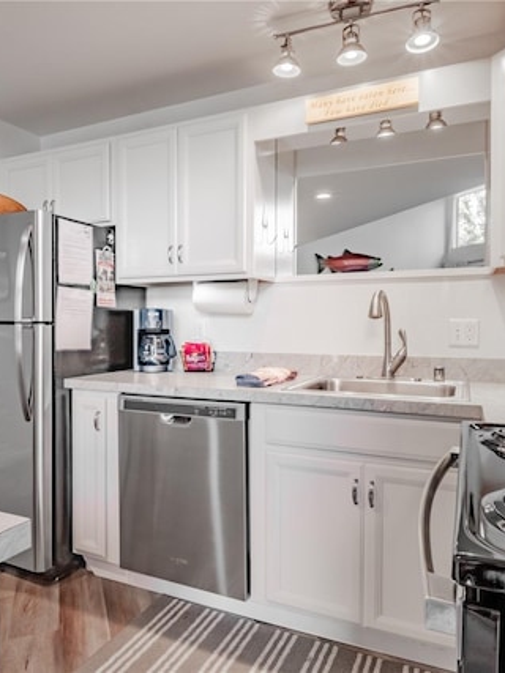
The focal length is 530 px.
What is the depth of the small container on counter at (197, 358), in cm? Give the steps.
Endpoints: (180, 356), (214, 356)
Physical size ≈ 17.6 cm
Apparent size = 214 - 180 = 34 px
Depth = focal length · physical size / apparent size = 530 · 17.6 / 34 = 274.4 cm
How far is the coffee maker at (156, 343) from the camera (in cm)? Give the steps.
Endpoints: (156, 307), (156, 372)
Physical size ≈ 33.9 cm
Apparent size = 372 - 307 = 65 px
Depth = focal length · physical size / apparent size = 530 · 33.9 / 65 = 276.4 cm
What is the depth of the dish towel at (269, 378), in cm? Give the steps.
Endpoints: (236, 384), (296, 371)
Physical size ≈ 25.9 cm
Apparent size = √((296 - 236)² + (384 - 371)²) = 61 px
Depth = focal length · physical size / apparent size = 530 · 25.9 / 61 = 225.0 cm
